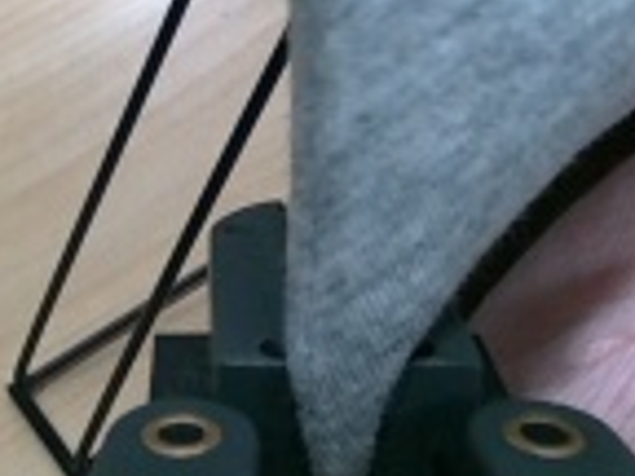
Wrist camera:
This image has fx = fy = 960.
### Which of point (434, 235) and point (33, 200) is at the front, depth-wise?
point (434, 235)

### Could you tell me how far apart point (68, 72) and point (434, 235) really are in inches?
about 10.8 inches

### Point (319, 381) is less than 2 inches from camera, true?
no

